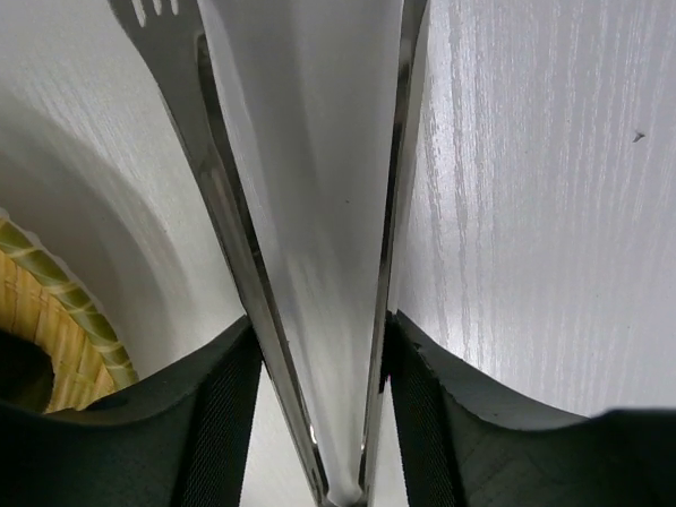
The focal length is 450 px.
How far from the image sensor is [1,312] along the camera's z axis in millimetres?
130

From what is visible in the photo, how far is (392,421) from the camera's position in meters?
0.178

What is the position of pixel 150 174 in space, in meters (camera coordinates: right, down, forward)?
(-0.051, -0.021, 0.120)

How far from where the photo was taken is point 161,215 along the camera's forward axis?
12.6 centimetres

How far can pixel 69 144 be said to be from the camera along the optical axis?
0.115m

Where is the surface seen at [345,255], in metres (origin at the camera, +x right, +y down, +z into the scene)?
(0.002, 0.001, 0.135)

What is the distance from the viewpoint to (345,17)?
3.94 inches

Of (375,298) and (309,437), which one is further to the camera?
(309,437)

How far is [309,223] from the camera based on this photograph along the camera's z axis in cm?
12.9

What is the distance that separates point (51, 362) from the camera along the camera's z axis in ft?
0.461

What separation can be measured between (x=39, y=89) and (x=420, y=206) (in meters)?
0.102

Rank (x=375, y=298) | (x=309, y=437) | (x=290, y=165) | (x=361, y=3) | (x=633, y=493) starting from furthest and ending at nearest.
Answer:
(x=309, y=437) → (x=375, y=298) → (x=290, y=165) → (x=361, y=3) → (x=633, y=493)

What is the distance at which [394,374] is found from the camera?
0.394 ft

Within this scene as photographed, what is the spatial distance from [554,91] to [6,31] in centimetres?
13.1

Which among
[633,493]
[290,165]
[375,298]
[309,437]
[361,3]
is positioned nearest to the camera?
[633,493]

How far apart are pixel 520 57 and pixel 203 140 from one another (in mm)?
81

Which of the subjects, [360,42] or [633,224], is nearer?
[360,42]

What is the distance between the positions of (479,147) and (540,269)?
47 mm

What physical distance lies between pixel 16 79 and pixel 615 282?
17.9 centimetres

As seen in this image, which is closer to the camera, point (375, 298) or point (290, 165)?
point (290, 165)

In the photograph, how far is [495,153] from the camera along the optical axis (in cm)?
11.8

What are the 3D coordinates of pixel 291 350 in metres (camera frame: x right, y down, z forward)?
(-0.016, 0.034, 0.155)
